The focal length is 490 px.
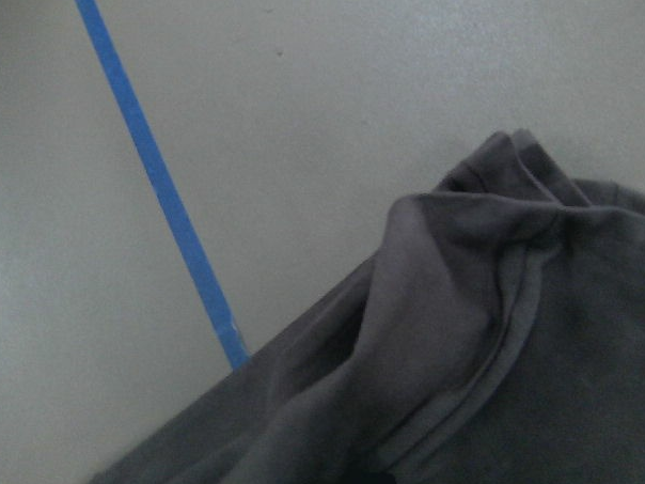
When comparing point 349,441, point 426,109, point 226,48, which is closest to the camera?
point 349,441

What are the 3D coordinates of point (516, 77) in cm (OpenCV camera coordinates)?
(7.2, -6.1, 18.1)

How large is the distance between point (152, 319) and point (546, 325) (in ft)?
0.513

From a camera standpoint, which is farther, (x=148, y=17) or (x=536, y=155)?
(x=148, y=17)

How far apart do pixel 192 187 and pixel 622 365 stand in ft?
0.577

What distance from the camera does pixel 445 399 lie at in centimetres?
16.0

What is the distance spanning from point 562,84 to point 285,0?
120 millimetres

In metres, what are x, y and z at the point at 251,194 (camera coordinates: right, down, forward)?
(-0.030, -0.020, 0.207)

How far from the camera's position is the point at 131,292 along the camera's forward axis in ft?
0.719

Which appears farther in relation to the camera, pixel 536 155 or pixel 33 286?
pixel 33 286

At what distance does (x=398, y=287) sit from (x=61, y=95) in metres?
0.200

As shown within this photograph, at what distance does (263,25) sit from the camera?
216 millimetres

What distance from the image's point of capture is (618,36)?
173 millimetres

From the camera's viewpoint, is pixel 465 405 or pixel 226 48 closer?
pixel 465 405

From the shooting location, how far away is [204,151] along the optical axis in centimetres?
21.7

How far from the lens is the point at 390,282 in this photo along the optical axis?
0.154 metres

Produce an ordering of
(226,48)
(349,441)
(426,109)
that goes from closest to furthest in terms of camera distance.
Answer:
(349,441), (426,109), (226,48)

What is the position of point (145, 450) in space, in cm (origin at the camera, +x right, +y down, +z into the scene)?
(-7.3, 8.6, 20.6)

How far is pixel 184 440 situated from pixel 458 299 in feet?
0.409

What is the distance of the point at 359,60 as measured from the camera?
0.201 meters

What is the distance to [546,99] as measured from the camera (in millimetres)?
177

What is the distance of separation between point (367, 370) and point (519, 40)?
133 mm

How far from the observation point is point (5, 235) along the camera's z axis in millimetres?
245
